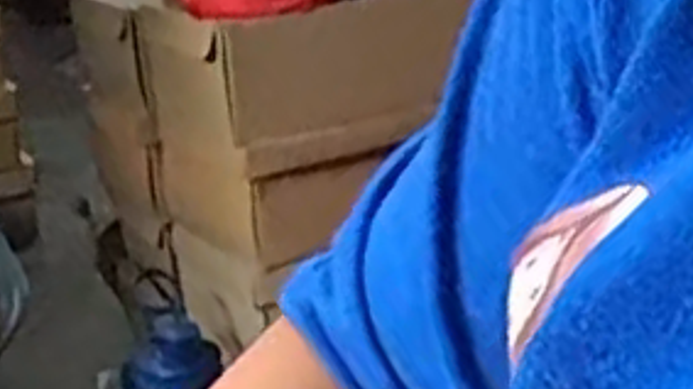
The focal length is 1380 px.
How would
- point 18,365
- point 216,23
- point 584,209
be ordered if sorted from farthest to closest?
point 18,365
point 216,23
point 584,209

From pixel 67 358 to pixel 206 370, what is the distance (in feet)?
2.560

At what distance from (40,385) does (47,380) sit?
2.2 cm

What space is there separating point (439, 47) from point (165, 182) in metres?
0.274

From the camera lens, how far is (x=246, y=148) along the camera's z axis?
3.538 feet

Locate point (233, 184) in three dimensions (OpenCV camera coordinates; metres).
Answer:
(-0.091, -0.008, 1.108)

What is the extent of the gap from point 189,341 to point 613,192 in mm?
870

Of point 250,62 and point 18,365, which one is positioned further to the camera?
point 18,365

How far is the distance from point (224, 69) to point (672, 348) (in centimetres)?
87.8

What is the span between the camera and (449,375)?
12.44 inches

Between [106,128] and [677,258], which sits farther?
[106,128]

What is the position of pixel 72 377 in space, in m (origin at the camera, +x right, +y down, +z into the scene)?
(-0.353, 0.236, 1.786)

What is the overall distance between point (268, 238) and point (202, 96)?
0.428ft

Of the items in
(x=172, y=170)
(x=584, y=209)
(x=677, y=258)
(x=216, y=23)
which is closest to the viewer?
(x=677, y=258)

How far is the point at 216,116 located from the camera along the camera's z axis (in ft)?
3.551

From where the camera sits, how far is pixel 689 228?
0.197 metres

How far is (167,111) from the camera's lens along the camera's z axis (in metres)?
1.184

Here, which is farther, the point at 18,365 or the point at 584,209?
the point at 18,365

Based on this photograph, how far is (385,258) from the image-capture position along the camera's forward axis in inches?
13.28

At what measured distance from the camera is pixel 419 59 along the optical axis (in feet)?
3.897

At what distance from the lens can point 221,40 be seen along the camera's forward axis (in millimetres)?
1055

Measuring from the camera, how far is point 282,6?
1.091 meters

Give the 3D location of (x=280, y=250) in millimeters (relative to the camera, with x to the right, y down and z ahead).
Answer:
(-55, 46, 1140)
